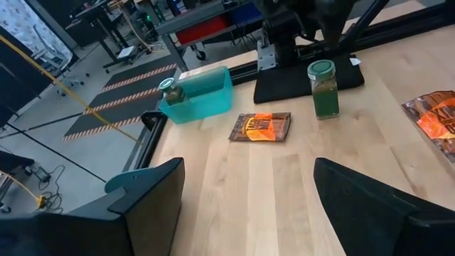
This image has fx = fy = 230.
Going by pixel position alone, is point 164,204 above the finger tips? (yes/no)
no
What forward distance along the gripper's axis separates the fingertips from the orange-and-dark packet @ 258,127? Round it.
36 centimeters
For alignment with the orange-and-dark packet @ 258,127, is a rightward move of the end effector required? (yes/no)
yes
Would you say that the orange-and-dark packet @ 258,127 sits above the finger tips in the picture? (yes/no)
yes
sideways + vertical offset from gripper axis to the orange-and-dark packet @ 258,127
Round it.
5 centimeters to the right, 11 centimeters down
